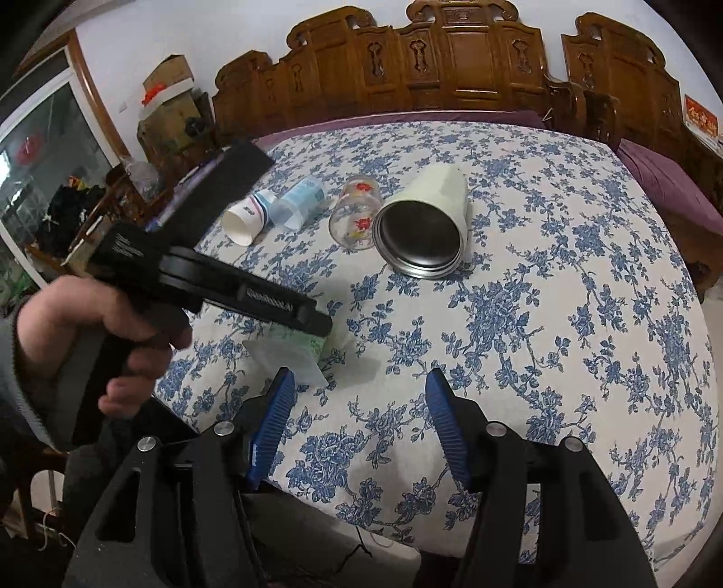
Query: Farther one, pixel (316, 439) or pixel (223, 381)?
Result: Pixel (223, 381)
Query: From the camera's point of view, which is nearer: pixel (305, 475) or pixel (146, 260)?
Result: Pixel (146, 260)
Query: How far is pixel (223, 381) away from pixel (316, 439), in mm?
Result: 129 millimeters
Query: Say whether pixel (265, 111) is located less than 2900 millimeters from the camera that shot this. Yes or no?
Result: Yes
